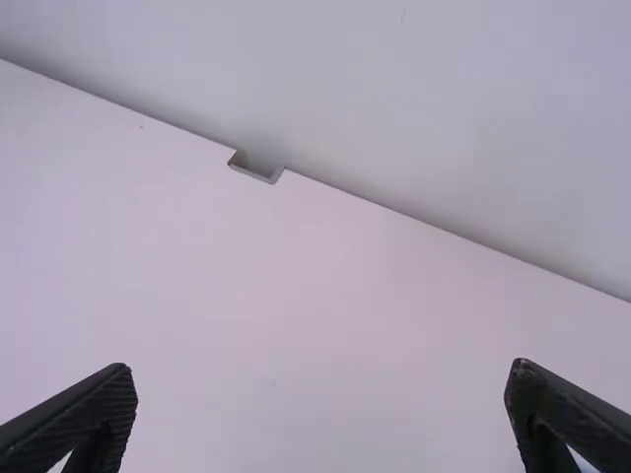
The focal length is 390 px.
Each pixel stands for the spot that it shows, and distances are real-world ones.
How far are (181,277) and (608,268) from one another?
1.535 ft

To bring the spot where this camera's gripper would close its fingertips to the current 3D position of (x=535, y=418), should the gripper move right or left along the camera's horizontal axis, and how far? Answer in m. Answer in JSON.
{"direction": "right", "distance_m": 0.046}

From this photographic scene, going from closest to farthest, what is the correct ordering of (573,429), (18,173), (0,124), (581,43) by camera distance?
(573,429) < (581,43) < (18,173) < (0,124)

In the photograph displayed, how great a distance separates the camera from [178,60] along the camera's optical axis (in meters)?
0.45

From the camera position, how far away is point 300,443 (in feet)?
1.01

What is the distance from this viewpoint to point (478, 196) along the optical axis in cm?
43.1

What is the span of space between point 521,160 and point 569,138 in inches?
1.75

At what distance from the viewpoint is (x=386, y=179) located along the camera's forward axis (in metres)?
0.46

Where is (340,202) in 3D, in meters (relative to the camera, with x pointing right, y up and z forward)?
(0.028, 0.046, 0.461)

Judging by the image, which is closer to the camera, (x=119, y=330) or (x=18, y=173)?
(x=119, y=330)

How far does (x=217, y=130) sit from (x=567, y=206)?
0.42 metres

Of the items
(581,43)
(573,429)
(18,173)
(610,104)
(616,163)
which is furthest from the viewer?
(18,173)

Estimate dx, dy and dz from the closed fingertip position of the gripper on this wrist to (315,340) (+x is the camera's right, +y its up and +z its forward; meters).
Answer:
(-0.002, -0.058, 0.265)

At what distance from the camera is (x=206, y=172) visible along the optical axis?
45.9cm

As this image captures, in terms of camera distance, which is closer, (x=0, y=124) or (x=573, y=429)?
(x=573, y=429)

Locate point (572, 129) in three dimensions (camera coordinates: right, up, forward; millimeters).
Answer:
(228, 100, 342)

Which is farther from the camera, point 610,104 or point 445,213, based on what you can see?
point 445,213

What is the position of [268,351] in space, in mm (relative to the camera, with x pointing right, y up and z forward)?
(-43, -99, 348)

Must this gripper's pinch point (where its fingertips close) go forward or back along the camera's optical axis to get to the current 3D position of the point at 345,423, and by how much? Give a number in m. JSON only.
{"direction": "forward", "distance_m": 0.228}

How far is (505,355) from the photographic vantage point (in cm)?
37.7

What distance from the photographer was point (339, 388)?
338 millimetres

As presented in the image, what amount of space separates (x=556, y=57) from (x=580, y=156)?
0.326 ft

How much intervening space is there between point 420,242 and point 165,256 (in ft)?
0.91

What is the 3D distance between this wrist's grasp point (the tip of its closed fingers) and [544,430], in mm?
50

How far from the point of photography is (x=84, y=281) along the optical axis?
0.36 metres

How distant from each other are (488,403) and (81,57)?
2.044ft

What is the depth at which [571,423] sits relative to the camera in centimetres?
7.0
